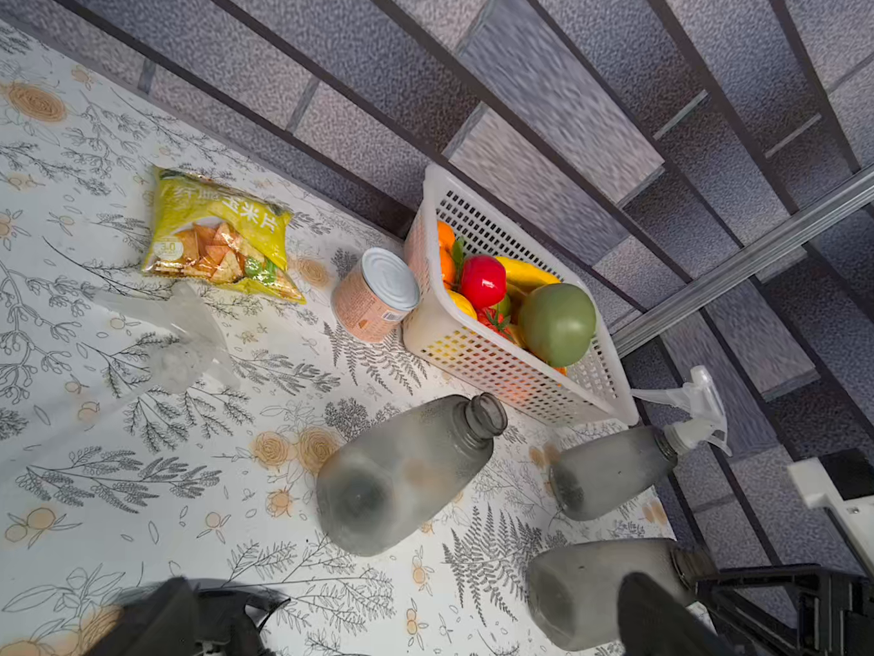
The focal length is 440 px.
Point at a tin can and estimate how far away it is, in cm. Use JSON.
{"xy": [375, 297], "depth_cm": 42.4}
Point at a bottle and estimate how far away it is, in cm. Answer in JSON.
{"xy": [409, 464], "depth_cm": 27.7}
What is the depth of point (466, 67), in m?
0.509
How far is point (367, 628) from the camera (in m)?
0.311
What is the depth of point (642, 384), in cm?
88.5
